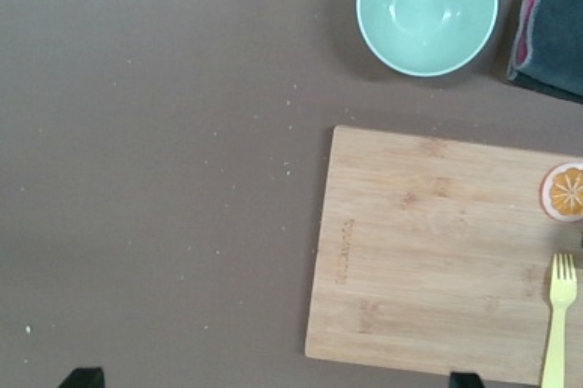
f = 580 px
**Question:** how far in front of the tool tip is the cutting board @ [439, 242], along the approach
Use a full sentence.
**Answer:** The fingertips would draw level with the cutting board @ [439, 242] after a forward move of 400 mm.

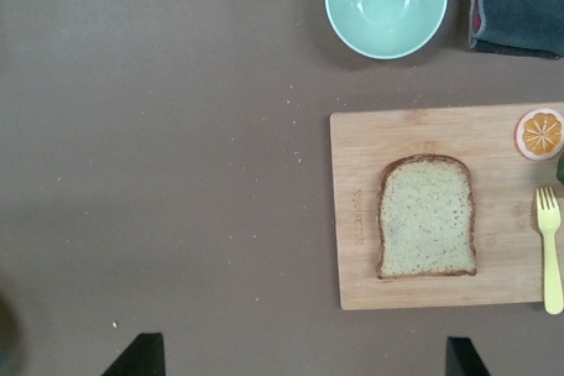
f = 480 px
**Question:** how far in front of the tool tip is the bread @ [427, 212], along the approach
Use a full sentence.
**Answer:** The fingertips would draw level with the bread @ [427, 212] after a forward move of 385 mm.

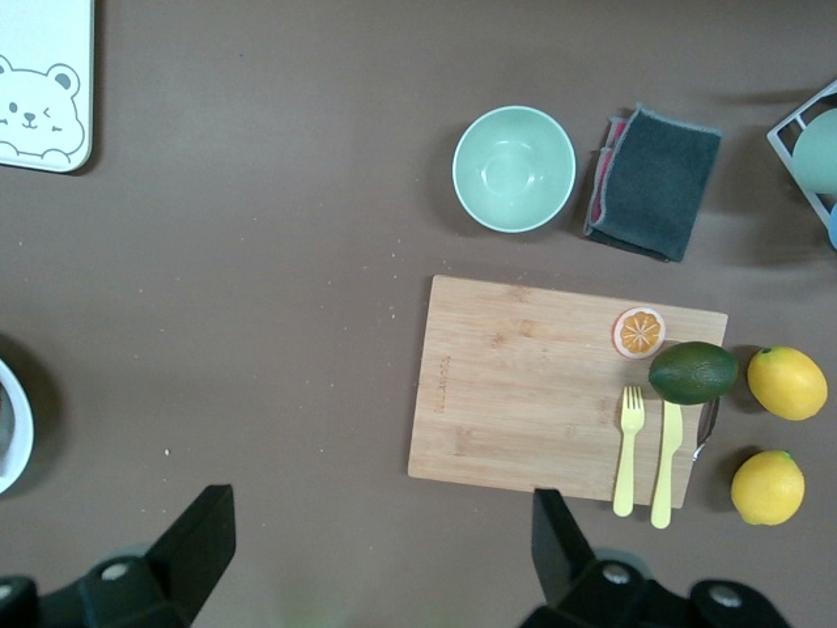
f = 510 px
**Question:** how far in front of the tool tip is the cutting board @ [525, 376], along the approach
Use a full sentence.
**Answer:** The fingertips would draw level with the cutting board @ [525, 376] after a forward move of 400 mm.

